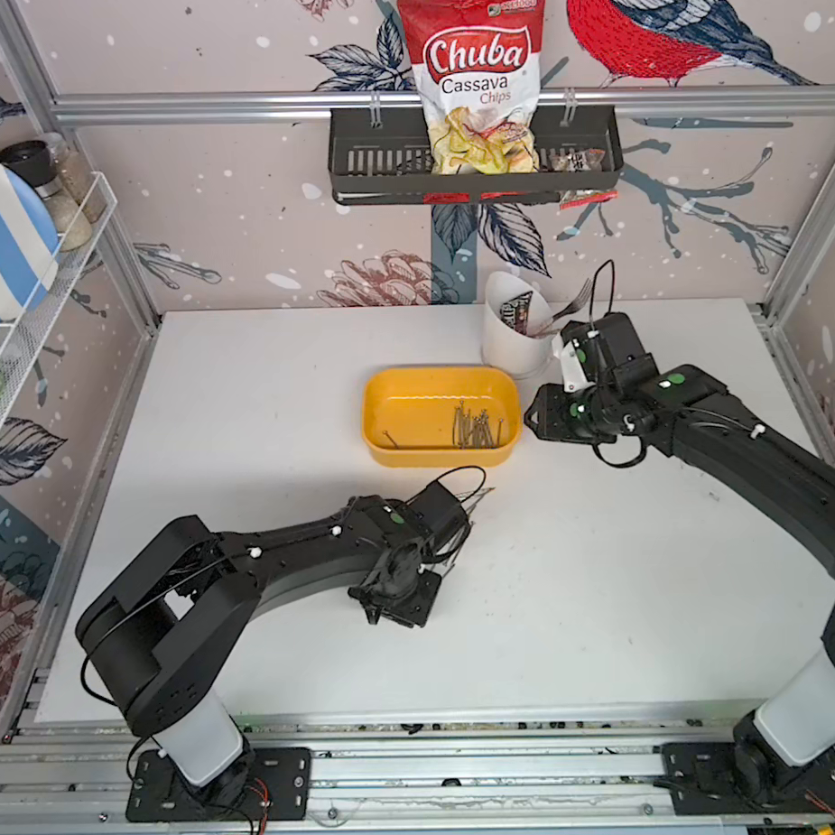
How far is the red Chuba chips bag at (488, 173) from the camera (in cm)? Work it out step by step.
Real size ~ 14.0 cm
Edges: (436, 175), (539, 171)
Size in pixels = sqrt((539 - 436)**2 + (175 - 171)**2) = 103 px
Focal length ~ 660 px
Distance from the camera = focal length * real size / size in pixels = 660 * 14.0 / 103 = 89.7 cm
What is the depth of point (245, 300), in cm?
126.0
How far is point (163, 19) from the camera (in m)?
0.894
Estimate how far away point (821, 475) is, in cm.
51.6
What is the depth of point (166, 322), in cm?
124.3
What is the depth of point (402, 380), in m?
1.080
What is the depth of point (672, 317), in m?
1.241
